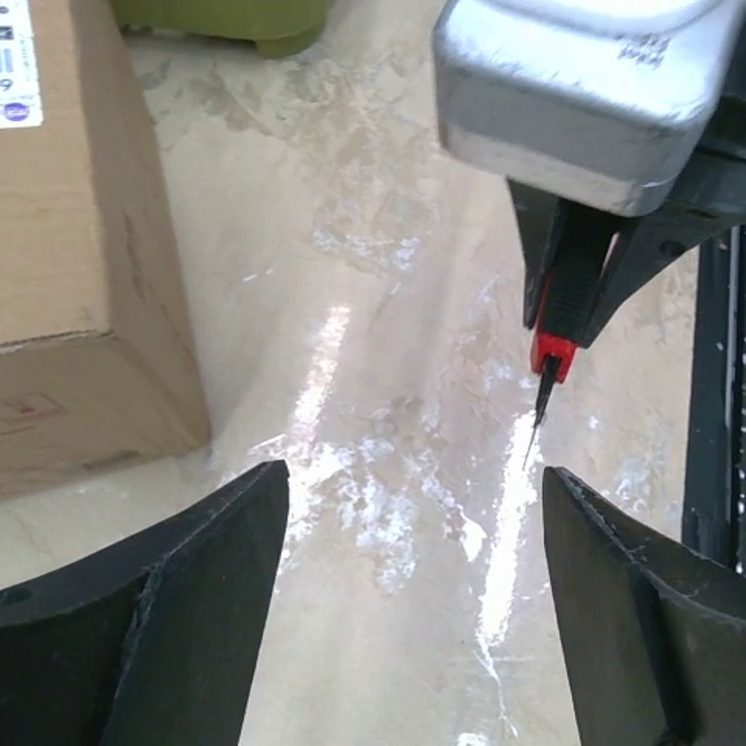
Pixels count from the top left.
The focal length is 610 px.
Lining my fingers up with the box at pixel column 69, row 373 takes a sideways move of 13 centimetres left.
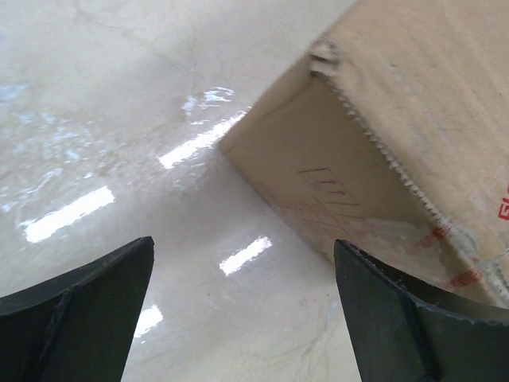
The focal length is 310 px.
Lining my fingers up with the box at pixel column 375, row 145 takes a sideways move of 4 centimetres right.
